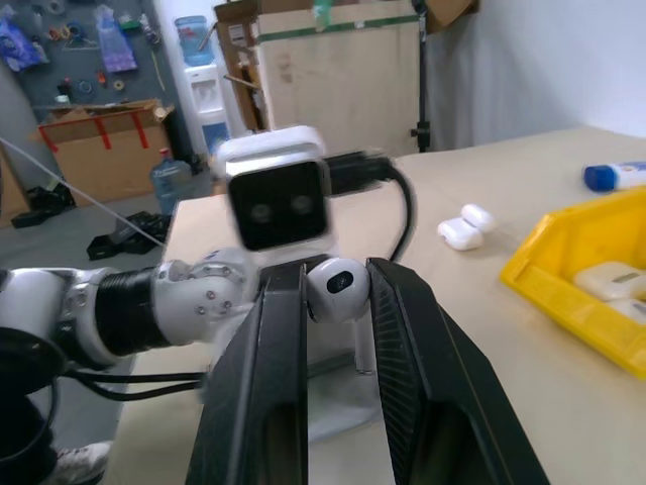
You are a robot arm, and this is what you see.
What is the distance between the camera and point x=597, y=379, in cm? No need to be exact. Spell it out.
Twenty-five centimetres
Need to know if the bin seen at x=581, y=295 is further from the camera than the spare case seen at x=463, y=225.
No
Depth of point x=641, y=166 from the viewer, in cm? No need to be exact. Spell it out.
Fifty centimetres
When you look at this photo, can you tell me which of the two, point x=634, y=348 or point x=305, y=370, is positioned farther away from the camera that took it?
Point x=634, y=348
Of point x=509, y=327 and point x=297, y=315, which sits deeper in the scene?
Point x=509, y=327
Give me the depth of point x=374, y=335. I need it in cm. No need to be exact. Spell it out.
Nine centimetres
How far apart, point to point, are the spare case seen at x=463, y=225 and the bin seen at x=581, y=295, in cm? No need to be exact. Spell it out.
Sixteen centimetres
